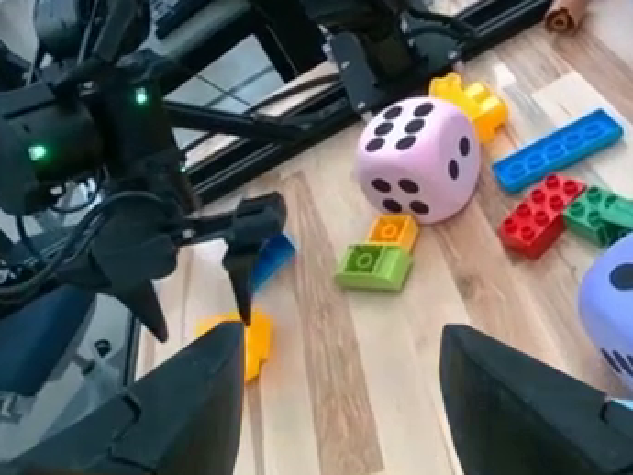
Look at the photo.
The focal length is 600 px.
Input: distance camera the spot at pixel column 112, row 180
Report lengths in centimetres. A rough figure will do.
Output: approx. 41 cm
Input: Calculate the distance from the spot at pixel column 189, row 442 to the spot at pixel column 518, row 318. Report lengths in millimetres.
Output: approx. 381 mm
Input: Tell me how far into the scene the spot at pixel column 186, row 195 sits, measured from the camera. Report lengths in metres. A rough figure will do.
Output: approx. 0.44 m
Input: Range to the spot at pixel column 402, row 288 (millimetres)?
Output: approx. 485 mm
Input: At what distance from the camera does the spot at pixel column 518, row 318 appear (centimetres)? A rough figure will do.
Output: approx. 42 cm
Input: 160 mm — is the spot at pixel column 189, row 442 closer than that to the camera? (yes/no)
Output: yes
